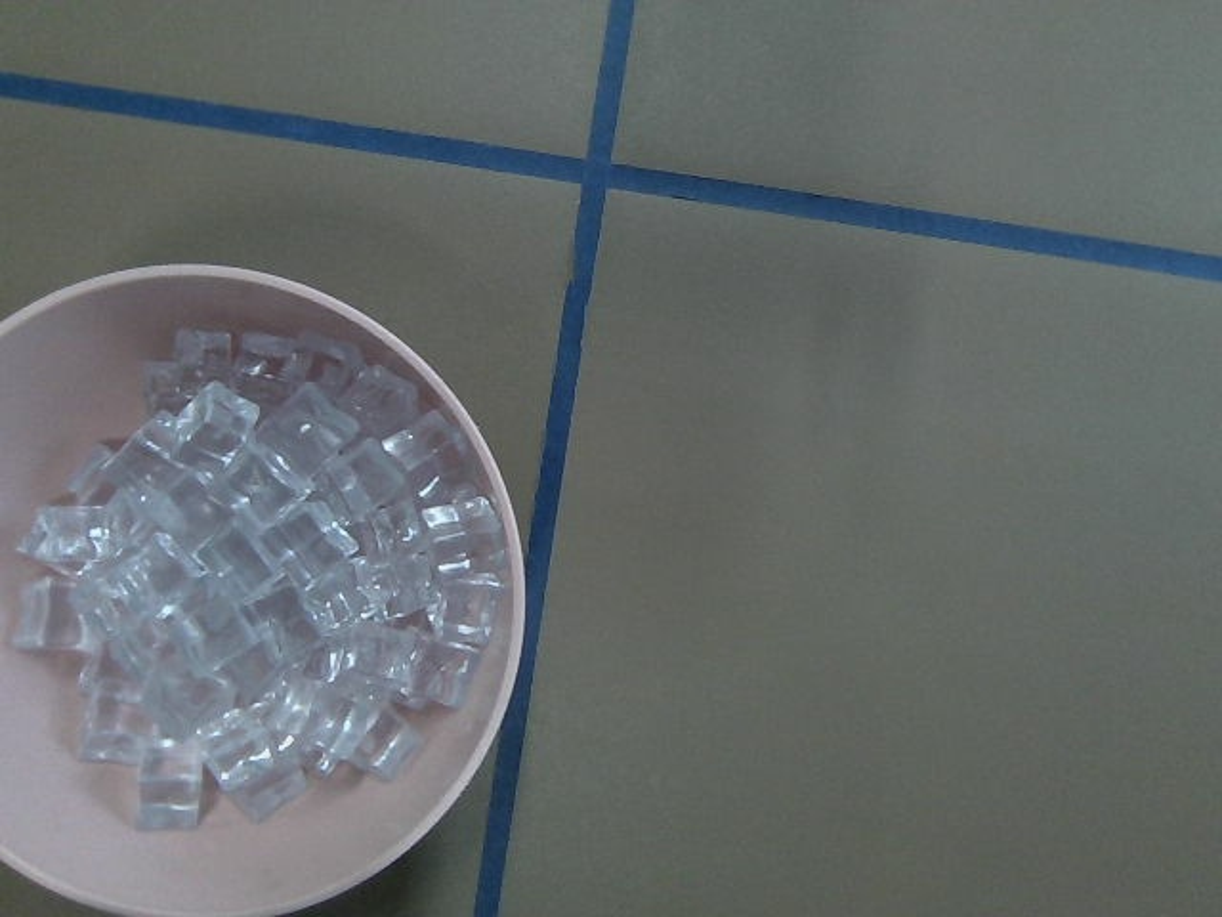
Looking at the image, the ice located at (172, 772) is positioned relative to the bowl located at (73, 348) in this vertical direction: down.
Horizontal centring requires the ice located at (172, 772) to move toward the right.
the way the bowl located at (73, 348) has to move sideways to be horizontally centred in the shot: right.
